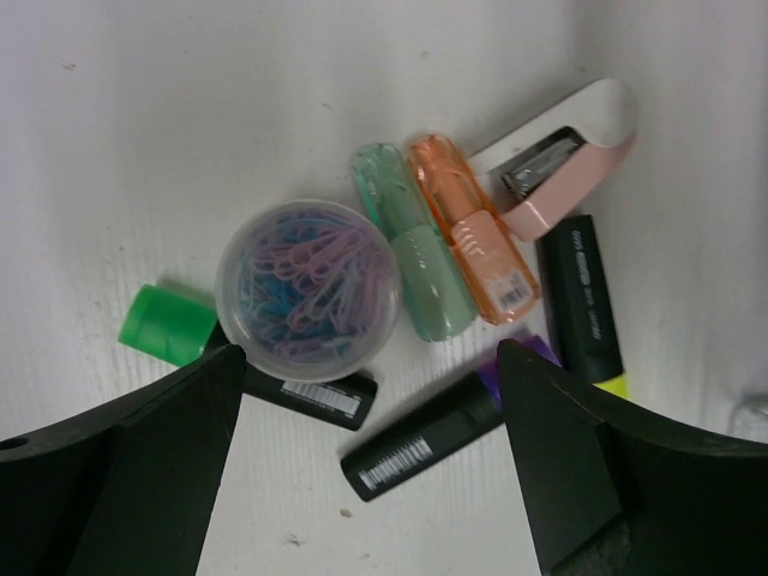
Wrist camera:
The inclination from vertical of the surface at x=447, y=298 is 83 deg.
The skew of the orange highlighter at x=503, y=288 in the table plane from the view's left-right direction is 58 deg.
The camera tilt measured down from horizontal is 81 deg.
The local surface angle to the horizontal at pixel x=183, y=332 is 17 deg.
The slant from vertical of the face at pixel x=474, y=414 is 83 deg.
